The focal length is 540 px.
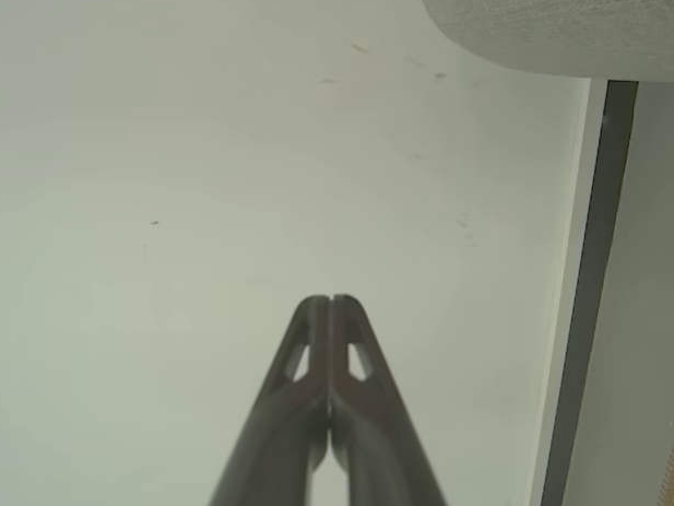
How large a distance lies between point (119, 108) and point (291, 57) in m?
0.191

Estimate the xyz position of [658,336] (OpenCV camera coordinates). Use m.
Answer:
(0.398, 0.100, 0.644)

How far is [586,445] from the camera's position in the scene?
0.810 meters

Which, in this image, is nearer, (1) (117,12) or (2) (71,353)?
(1) (117,12)

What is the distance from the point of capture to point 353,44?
598 mm

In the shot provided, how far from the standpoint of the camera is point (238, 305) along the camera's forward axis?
0.691 m

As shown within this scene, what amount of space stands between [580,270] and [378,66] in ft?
1.245

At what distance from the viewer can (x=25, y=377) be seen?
0.682m

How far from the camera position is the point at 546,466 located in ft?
2.769

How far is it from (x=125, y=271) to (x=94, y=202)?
0.287ft

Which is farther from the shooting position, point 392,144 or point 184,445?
point 184,445

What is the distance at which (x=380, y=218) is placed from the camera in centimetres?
67.1

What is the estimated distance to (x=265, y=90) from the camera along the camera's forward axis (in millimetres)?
604

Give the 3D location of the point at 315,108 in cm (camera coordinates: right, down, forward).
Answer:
(-2.2, -16.4, 61.7)

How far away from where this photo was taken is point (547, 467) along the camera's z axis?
849mm

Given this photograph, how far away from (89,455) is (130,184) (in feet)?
1.282

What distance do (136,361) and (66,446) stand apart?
168 mm

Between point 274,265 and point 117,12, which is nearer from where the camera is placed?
point 117,12

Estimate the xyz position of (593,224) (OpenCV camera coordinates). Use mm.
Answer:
(338, -40, 697)

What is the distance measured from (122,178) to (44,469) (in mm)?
431

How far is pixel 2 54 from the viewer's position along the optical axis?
1.830 feet
